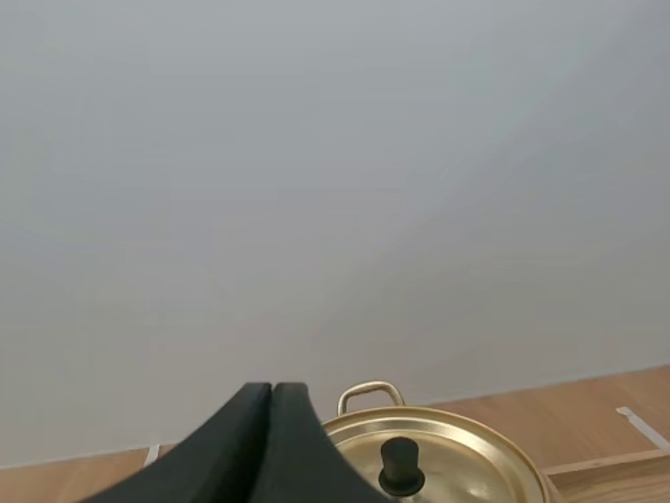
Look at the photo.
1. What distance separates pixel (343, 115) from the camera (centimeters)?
44.7 centimetres
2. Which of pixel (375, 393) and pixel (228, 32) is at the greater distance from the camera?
pixel (375, 393)
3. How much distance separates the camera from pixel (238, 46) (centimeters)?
42.4 centimetres
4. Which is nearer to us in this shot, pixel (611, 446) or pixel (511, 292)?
pixel (611, 446)
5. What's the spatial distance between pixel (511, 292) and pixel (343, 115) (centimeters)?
23.3 centimetres
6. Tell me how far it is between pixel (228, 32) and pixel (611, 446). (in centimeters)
46.6 centimetres
